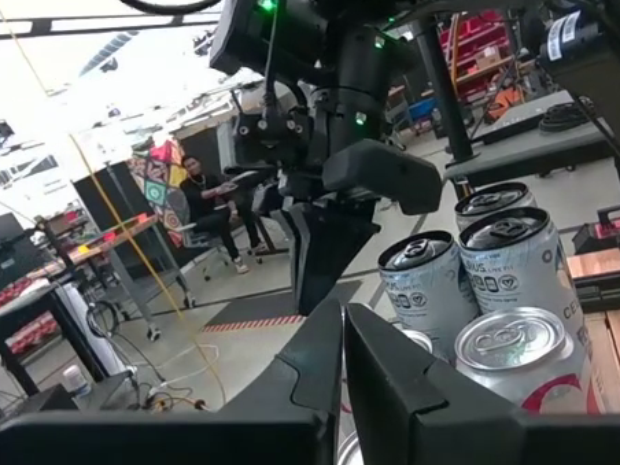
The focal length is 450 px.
[INFO] depth to the spot at column 76, row 15: 9.5ft.
[INFO] point-to-point distance the spot at column 161, row 307–the spot at column 524, row 84: 13.3ft.
[INFO] the spot at column 155, row 379 minus the spot at column 325, row 354 depth: 10.0ft.
